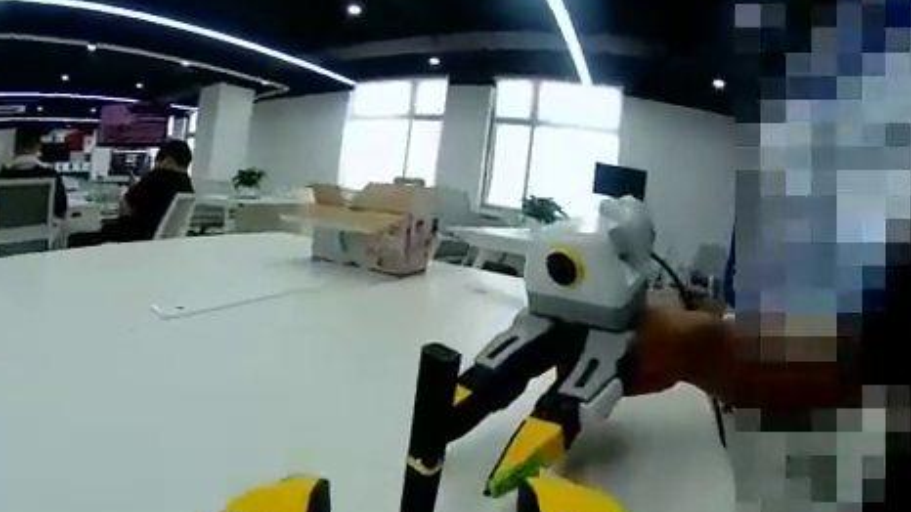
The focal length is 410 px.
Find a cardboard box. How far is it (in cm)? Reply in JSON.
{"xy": [386, 231], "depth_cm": 80.7}
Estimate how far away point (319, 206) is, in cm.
87.7
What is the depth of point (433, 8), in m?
3.299
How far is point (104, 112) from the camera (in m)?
2.139
